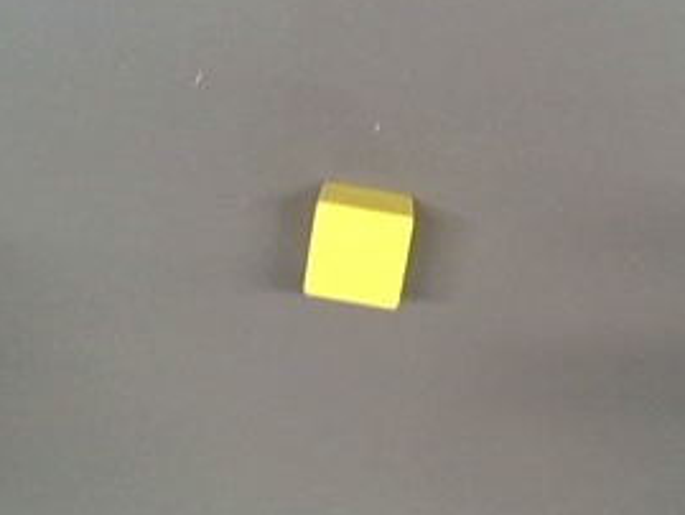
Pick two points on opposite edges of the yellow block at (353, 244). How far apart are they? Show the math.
Actual size ≈ 4.9 cm
Edges: (312, 238), (408, 254)
Size in pixels = sqrt((408 - 312)^2 + (254 - 238)^2) = 97 px
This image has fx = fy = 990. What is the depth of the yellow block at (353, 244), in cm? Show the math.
Distance = focal length * actual size / size in pixels = 990 * 4.9 / 97 = 50.0 cm
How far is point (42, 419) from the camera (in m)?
0.57
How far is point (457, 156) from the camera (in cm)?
53.6
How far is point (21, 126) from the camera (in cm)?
53.2
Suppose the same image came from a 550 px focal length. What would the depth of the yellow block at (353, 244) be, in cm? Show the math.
Distance = focal length * actual size / size in pixels = 550 * 4.9 / 97 = 27.8 cm
